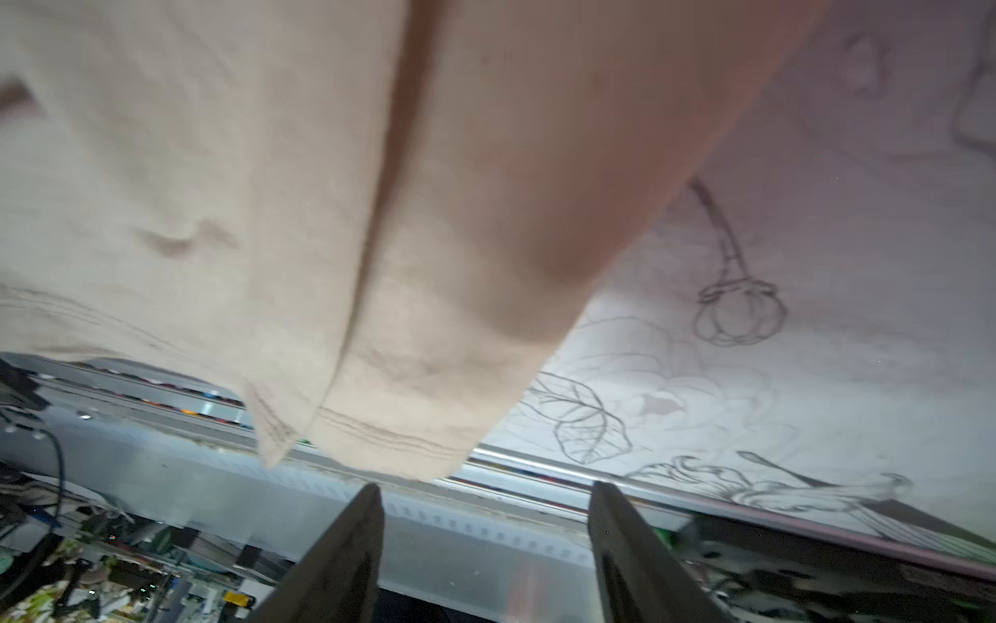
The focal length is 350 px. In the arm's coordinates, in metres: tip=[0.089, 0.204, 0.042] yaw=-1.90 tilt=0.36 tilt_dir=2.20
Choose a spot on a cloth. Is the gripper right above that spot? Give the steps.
Cloth: at (323, 204)
Going straight down, the gripper lands at: (511, 403)
Gap right in the picture ≈ -0.045 m
Gap up in the picture ≈ 0.064 m
Picture right, in the arm's axes = (cos(yaw), sin(yaw)) = (cos(-1.90), sin(-1.90)) = (-0.323, -0.946)
Picture up, in the arm's axes = (-sin(yaw), cos(yaw)) = (0.946, -0.323)
Move = gap right × picture right + gap up × picture up = -0.045 × (-0.323, -0.946) + 0.064 × (0.946, -0.323) = (0.075, 0.022) m
New position = tip + move = (0.089, 0.204) + (0.075, 0.022) = (0.164, 0.226) m
Length of the move = √(0.075² + 0.022²) = 0.078 m
Lined up (within 0.02 m)? 0.078 ≥ 0.02, so no
